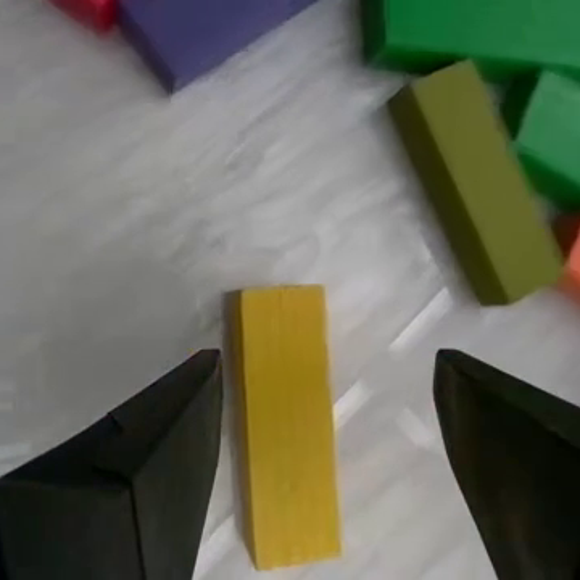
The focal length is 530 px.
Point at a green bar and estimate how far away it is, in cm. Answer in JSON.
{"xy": [443, 111], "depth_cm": 15.3}
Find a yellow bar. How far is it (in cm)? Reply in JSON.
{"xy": [282, 332], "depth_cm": 13.8}
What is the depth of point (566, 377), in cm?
17.7
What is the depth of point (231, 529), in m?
0.145
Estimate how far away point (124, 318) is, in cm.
14.0
